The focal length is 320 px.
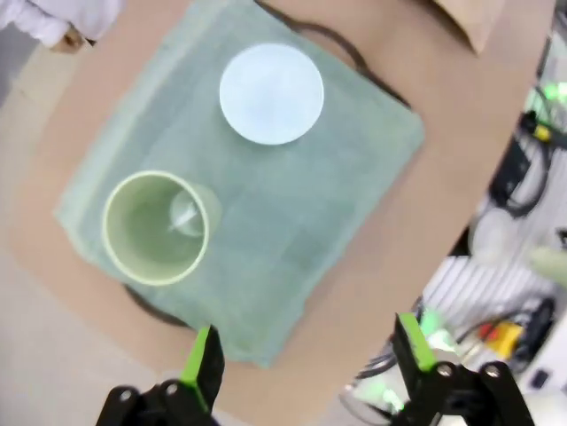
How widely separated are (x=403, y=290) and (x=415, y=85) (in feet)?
0.958

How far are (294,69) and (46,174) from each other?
1.237ft

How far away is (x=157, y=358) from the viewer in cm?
41.6

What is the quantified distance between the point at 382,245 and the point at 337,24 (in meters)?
0.312

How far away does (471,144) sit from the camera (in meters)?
0.417

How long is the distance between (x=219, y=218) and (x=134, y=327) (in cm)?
21.1

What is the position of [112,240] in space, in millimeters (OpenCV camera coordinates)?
(-138, 18, 236)

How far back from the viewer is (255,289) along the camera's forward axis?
16.10 inches

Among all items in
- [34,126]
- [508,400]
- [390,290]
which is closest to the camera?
[508,400]

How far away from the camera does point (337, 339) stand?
43.4cm

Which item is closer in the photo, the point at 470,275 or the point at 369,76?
the point at 369,76

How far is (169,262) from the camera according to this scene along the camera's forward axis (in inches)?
12.06

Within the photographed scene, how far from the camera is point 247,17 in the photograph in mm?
357

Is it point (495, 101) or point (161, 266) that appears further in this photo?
point (495, 101)

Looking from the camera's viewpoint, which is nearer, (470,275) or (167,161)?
(167,161)

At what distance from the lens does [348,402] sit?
0.591m

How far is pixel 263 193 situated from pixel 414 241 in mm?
220

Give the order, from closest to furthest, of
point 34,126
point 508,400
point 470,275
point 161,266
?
point 508,400 → point 161,266 → point 470,275 → point 34,126

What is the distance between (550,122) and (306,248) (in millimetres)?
713

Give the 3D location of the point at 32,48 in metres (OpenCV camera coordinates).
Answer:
(-1.308, -0.884, 1.130)

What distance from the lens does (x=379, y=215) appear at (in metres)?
0.419

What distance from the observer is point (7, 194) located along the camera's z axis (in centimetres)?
120.3

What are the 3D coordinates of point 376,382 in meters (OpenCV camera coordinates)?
(0.187, 0.332, 0.573)
